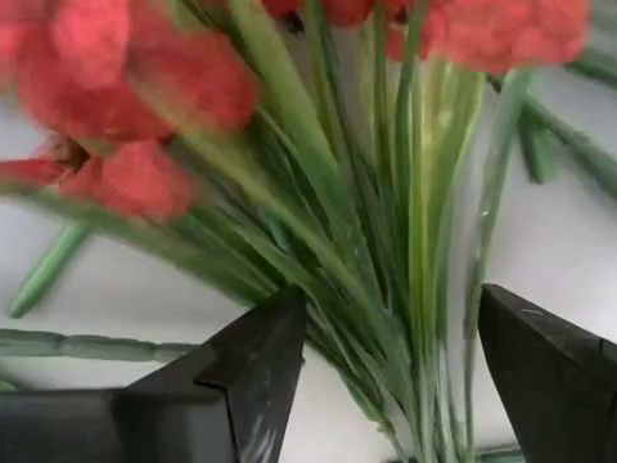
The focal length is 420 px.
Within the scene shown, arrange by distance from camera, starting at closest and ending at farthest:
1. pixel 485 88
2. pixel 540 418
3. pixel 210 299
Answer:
pixel 540 418 < pixel 485 88 < pixel 210 299

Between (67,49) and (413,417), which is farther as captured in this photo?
(413,417)

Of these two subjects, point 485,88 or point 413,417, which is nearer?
point 485,88

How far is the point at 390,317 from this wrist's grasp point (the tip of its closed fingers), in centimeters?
0.7

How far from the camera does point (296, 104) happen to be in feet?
0.31

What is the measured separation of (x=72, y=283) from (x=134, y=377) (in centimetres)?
3.2

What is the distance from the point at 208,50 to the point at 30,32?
0.109 feet

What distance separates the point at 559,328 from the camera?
74 mm

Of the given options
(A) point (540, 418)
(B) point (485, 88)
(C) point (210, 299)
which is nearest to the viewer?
(A) point (540, 418)

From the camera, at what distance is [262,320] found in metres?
0.08

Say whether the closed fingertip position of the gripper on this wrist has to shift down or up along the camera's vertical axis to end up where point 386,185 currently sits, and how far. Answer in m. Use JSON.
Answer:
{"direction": "up", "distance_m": 0.030}

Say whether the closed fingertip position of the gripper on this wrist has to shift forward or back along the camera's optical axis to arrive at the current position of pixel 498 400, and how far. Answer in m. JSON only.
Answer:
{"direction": "forward", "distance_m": 0.025}

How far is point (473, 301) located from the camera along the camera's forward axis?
119 millimetres

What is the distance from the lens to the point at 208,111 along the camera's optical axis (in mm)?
92

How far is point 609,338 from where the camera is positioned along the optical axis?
4.91 inches

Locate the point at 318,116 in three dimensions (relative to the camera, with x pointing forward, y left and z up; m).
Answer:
(0.098, -0.003, 0.027)

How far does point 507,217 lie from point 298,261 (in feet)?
0.19

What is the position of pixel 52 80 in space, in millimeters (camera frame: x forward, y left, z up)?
(87, 50, 30)

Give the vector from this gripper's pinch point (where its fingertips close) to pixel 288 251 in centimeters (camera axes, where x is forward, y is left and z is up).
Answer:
(0.2, 2.7, 1.4)

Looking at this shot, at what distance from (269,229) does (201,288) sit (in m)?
0.03

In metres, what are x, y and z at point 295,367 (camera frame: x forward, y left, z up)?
(0.093, 0.003, -0.030)

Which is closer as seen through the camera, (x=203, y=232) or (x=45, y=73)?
(x=45, y=73)

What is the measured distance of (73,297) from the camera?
0.12m

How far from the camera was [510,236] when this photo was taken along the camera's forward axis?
11.2cm

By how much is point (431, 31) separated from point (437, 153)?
0.03 metres

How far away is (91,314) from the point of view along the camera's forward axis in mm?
120
